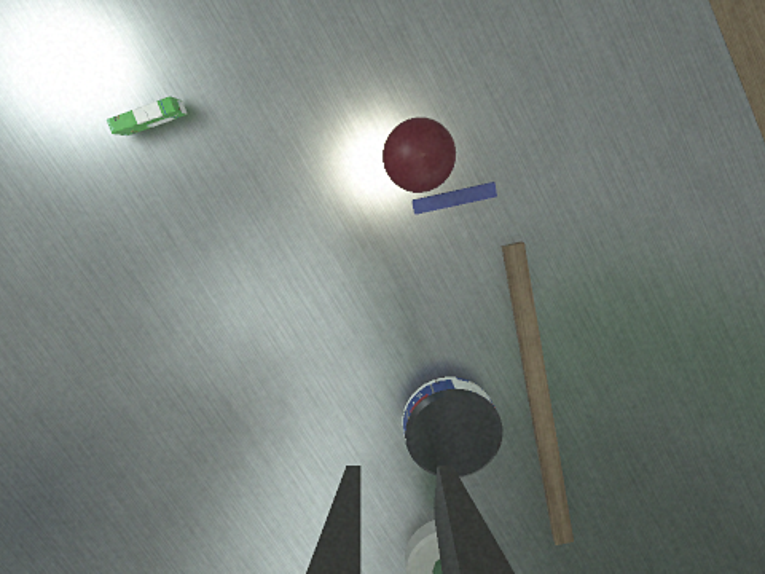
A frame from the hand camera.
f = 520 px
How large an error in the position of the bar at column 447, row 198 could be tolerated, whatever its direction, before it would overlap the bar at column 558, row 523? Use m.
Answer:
~0.043 metres
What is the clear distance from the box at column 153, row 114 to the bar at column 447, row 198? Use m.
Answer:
~0.196 metres
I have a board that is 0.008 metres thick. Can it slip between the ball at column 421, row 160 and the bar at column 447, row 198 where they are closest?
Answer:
Yes
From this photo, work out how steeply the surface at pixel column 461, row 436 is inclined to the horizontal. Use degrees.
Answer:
~0 degrees
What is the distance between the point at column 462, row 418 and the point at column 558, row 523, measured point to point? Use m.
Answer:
~0.162 metres
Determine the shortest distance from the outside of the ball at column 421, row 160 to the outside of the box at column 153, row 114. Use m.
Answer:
~0.161 metres
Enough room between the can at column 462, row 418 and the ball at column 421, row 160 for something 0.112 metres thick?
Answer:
Yes
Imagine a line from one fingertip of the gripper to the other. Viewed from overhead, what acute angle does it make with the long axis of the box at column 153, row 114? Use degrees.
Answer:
~18 degrees
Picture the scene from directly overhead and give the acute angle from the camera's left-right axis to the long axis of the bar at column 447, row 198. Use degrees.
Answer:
~12 degrees
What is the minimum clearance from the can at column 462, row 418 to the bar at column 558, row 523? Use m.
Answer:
~0.033 metres
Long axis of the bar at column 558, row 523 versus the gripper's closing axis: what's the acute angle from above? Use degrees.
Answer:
~77 degrees
